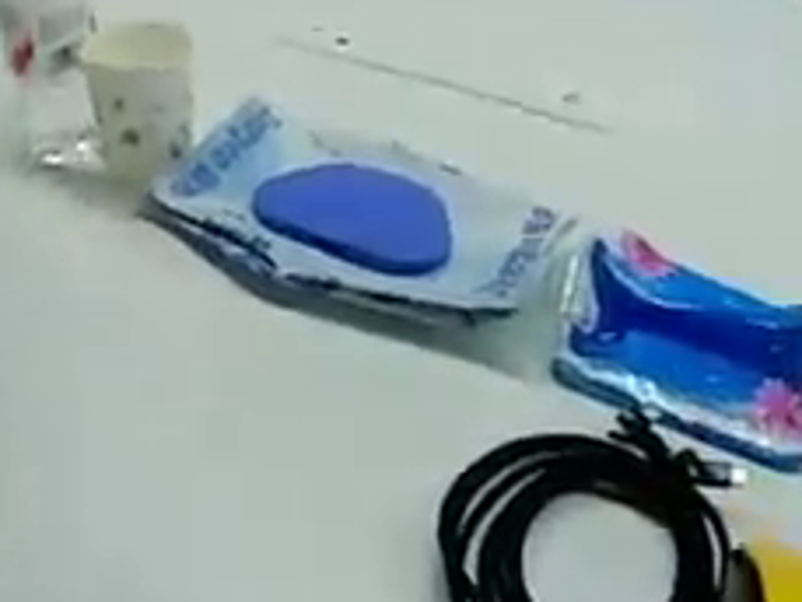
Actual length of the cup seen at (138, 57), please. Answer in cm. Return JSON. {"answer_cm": 9.7}
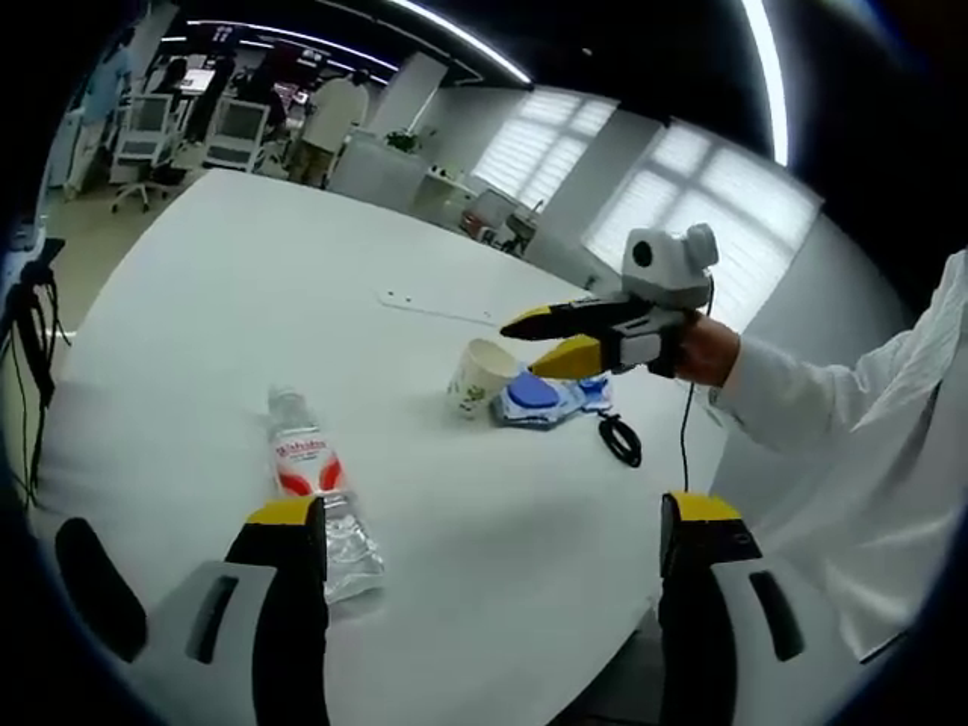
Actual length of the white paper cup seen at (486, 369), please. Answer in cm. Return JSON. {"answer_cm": 9.0}
